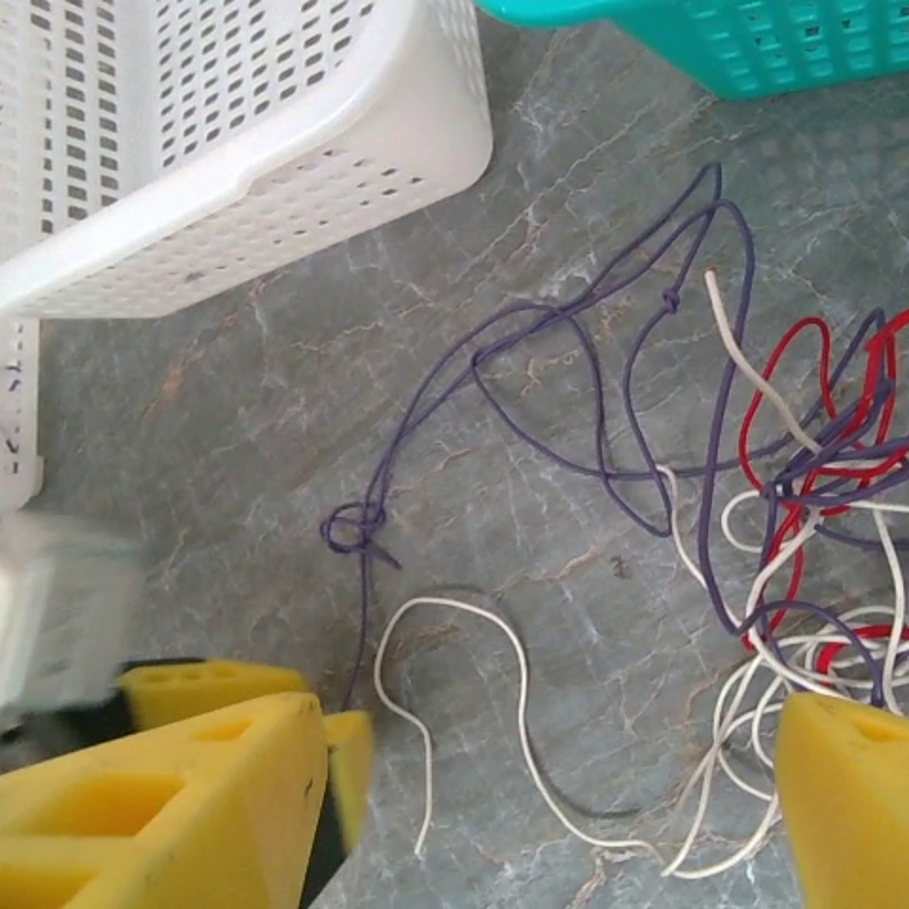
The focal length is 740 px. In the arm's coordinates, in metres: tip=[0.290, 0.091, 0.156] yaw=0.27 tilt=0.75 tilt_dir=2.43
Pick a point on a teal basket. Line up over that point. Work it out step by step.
Teal basket: at (752, 48)
Spot straight below the gripper: (771, 630)
Offset right in the picture ≈ 0.013 m, ignoring height (the point only appears left of the landing spot because of the viewpoint)
Offset up in the picture ≈ 0.154 m
Picture right, in the arm's axes = (cos(yaw), sin(yaw)) = (cos(0.27), sin(0.27)) = (0.964, 0.267)
Picture up, in the arm's axes = (-sin(yaw), cos(yaw)) = (-0.267, 0.964)
Move = offset right × picture right + offset up × picture up = 0.013 × (0.964, 0.267) + 0.154 × (-0.267, 0.964) = (-0.029, 0.152) m
Goal = tip + move = (0.290, 0.091) + (-0.029, 0.152) = (0.261, 0.243) m
Length of the move = √((-0.029)² + 0.152²) = 0.155 m
Lined up before the move (within 0.02 m)? 0.155 ≥ 0.02, so no
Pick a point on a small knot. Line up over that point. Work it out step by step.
Small knot: at (364, 521)
Spot straight below the gripper: (771, 630)
Offset right in the picture ≈ -0.150 m
Offset up in the picture ≈ 0.036 m
Picture right, in the arm's axes = (cos(yaw), sin(yaw)) = (cos(0.27), sin(0.27)) = (0.964, 0.267)
Picture up, in the arm's axes = (-sin(yaw), cos(yaw)) = (-0.267, 0.964)
Move = offset right × picture right + offset up × picture up = -0.150 × (0.964, 0.267) + 0.036 × (-0.267, 0.964) = (-0.154, -0.005) m
Goal = tip + move = (0.290, 0.091) + (-0.154, -0.005) = (0.136, 0.086) m
Length of the move = √((-0.154)² + (-0.005)²) = 0.154 m
Lined up before the move (within 0.02 m)? 0.154 ≥ 0.02, so no
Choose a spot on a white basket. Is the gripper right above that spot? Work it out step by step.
White basket: at (142, 156)
Spot straight below the gripper: (771, 630)
Offset right in the picture ≈ -0.282 m
Offset up in the picture ≈ 0.216 m
Picture right, in the arm's axes = (cos(yaw), sin(yaw)) = (cos(0.27), sin(0.27)) = (0.964, 0.267)
Picture up, in the arm's axes = (-sin(yaw), cos(yaw)) = (-0.267, 0.964)
Move = offset right × picture right + offset up × picture up = -0.282 × (0.964, 0.267) + 0.216 × (-0.267, 0.964) = (-0.330, 0.133) m
Goal = tip + move = (0.290, 0.091) + (-0.330, 0.133) = (-0.040, 0.224) m
Length of the move = √((-0.330)² + 0.133²) = 0.356 m
Lined up (within 0.02 m)? 0.356 ≥ 0.02, so no
